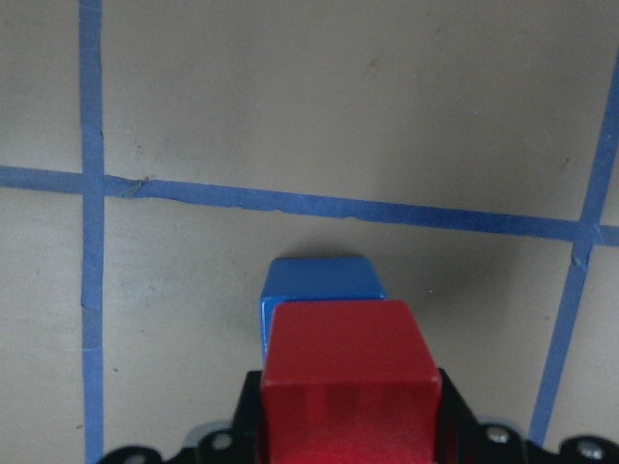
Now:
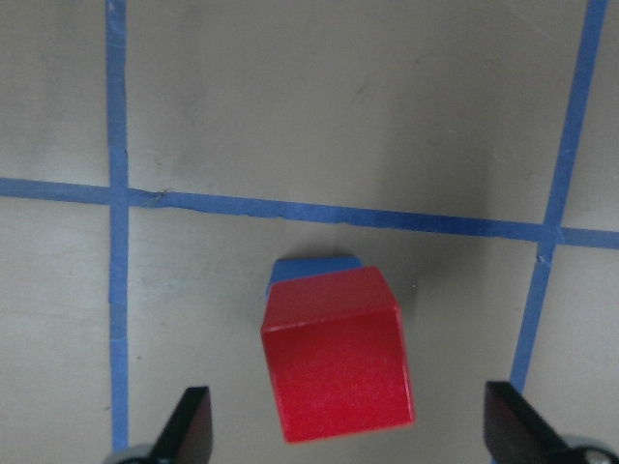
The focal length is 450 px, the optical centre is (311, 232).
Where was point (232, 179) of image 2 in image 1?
[223, 165]
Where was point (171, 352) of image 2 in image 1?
[152, 363]
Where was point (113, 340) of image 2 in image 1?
[86, 350]
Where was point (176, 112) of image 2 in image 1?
[159, 87]
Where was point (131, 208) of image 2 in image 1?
[107, 198]
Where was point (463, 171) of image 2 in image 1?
[490, 159]
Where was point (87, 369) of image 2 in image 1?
[57, 382]
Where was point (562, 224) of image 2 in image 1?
[601, 221]
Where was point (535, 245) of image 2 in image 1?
[570, 245]
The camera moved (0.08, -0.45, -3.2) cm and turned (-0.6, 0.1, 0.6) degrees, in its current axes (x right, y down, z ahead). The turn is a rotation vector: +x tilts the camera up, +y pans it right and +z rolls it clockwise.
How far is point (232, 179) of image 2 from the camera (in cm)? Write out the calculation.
In image 1: (223, 165)
Lens distortion: small
With the camera's turn undone = (223, 165) rotated by (0.6, -0.1, -0.6) degrees = (221, 161)
Shift in y = 161 − 179 = -18 px
Pixels from centre = 161 − 232 = -71 px
Depth = (focal length × move down − pixels from centre × move ahead) ÷ shift = (450 × (-0.45) − (-71) × (-3.2)) ÷ (-18) = (-202.5 − 227.2) ÷ (-18) = -429.7 ÷ (-18) = 23.9 cm
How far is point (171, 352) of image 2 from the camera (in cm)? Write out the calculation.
In image 1: (152, 363)
Lens distortion: small
With the camera's turn undone = (152, 363) rotated by (0.6, -0.1, -0.6) degrees = (153, 360)
Shift in x = 153 − 171 = -18 px
Pixels from centre = 153 − 311 = -158 px
Depth = (focal length × move right − pixels from centre × move ahead) ÷ shift = (450 × 0.08 − (-158) × (-3.2)) ÷ (-18) = (36 − 505.6) ÷ (-18) = -469.6 ÷ (-18) = 26.1 cm
